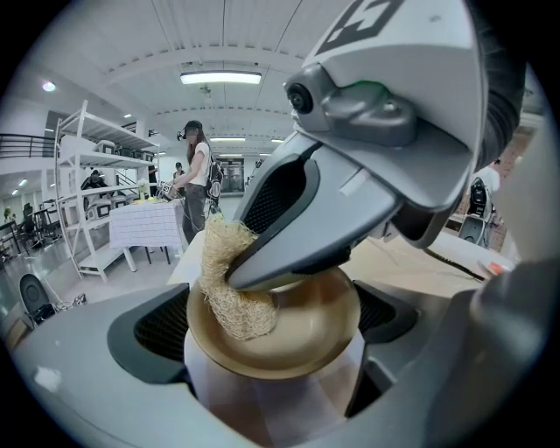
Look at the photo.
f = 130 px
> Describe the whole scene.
A gripper holds a fibrous, straw-coloured piece of material against the inside of a round tan bowl, with another grey gripper jaw holding the bowl. Behind it is a bright, white room with metal shelves and a table covered by a checked cloth. A person in a dark cap and white top stands by that table.
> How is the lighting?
Bright, from overhead lights
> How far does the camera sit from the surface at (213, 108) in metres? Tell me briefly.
Roughly 2.53 meters from the viewpoint.
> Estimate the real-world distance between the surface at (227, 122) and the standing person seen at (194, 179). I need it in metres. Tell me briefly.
Best guess: 3.68 meters.
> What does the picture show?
A wide-angle view of robotic grippers holding a tan bowl and a fibrous, straw-coloured scrubber-like object in a bright indoor workspace.
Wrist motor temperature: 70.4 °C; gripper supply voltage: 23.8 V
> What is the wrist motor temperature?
70.4 °C
